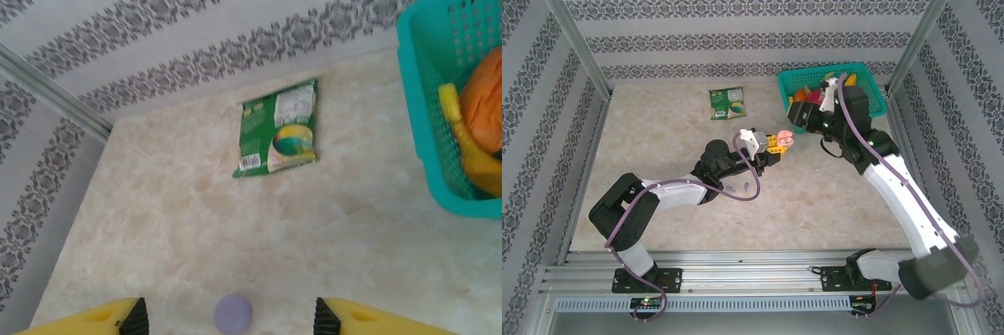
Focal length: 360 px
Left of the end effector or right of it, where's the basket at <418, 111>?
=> right
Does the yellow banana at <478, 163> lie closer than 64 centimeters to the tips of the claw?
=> yes
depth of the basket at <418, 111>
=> 33.4 centimeters
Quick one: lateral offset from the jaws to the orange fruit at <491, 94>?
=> 25.2 centimeters to the right
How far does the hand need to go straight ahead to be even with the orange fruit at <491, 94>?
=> 27.5 centimeters
